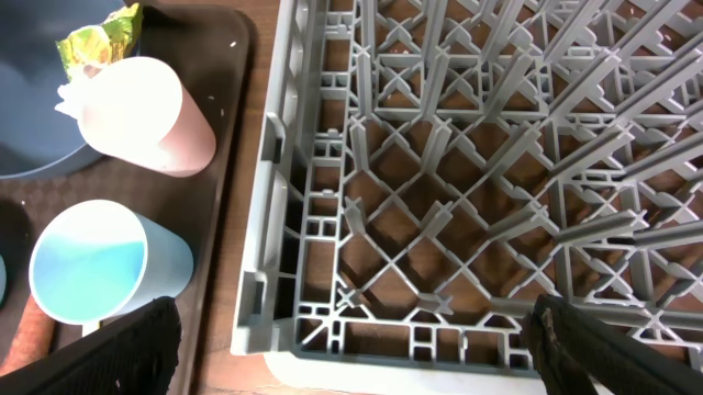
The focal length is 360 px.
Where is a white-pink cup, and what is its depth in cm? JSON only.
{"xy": [143, 122], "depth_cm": 27.0}
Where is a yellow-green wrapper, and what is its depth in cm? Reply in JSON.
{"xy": [96, 45], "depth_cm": 32.2}
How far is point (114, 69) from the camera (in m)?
0.257
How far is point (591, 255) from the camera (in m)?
0.269
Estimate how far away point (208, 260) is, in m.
0.296
